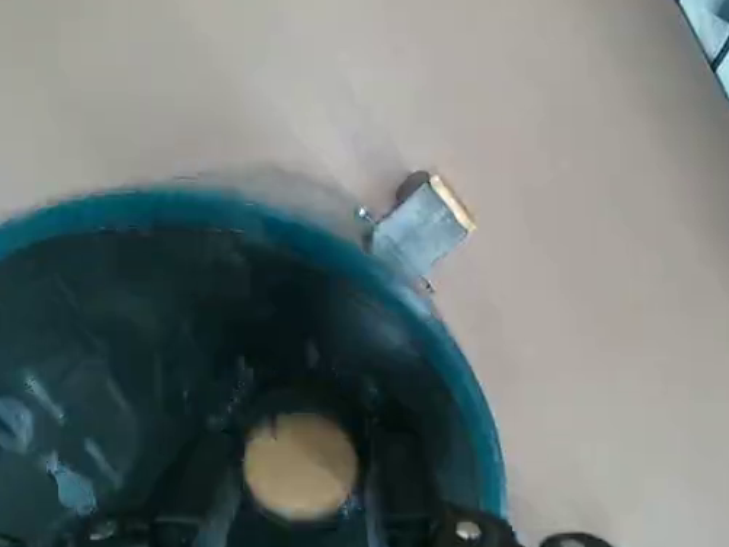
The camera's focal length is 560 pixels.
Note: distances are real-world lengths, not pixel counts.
Measure the spot at (700,125) to the spot at (492,210), straight line. Answer: 6.5 in
Which one is more distant from the lens: the spot at (351,541) or the spot at (700,125)? Answer: the spot at (700,125)
Estimate the real-world distance between the spot at (351,541) and the spot at (261,501). Answer: 1.6 in
The spot at (261,501) or the spot at (22,115): which one is nearer the camera? Answer: the spot at (261,501)
